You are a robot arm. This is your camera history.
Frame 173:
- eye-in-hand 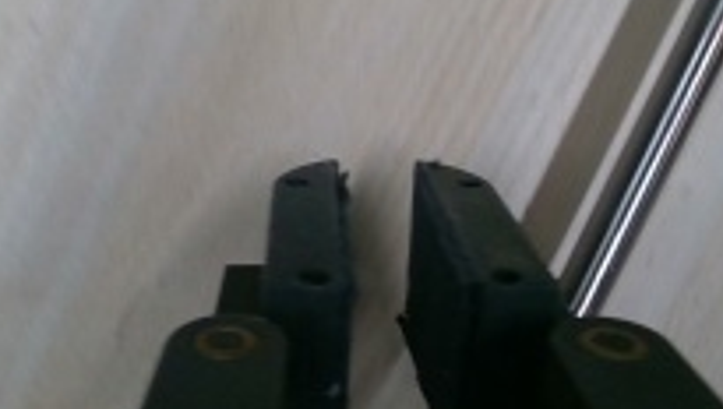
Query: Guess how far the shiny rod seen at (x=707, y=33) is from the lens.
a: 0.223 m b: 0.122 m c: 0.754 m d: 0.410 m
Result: b
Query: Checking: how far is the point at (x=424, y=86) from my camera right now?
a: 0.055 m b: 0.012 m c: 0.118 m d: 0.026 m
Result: c
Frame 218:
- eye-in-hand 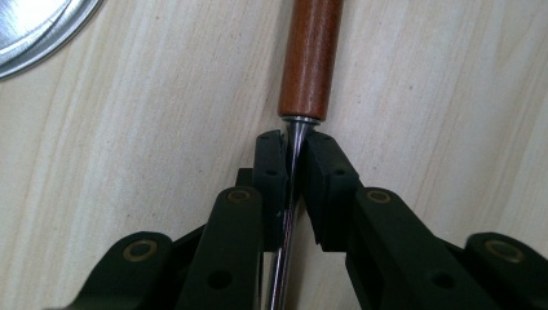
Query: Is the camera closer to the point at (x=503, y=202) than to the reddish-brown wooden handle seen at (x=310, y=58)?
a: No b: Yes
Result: a
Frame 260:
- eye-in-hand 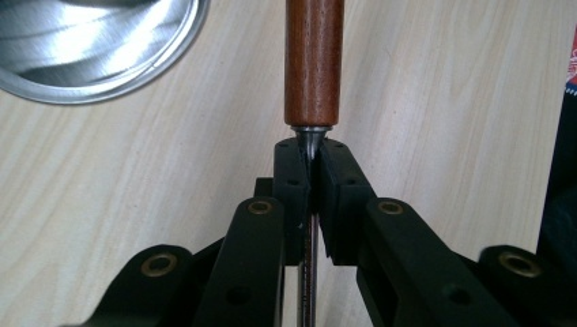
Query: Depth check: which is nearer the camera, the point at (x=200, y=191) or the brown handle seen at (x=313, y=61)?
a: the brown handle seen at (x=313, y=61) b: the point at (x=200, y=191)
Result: a
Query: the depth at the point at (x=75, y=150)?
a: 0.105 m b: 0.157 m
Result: b
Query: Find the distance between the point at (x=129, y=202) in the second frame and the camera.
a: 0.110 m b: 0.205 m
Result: a
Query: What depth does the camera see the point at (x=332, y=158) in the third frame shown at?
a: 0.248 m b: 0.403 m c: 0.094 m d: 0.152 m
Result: c
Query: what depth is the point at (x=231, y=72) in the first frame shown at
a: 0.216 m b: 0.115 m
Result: b
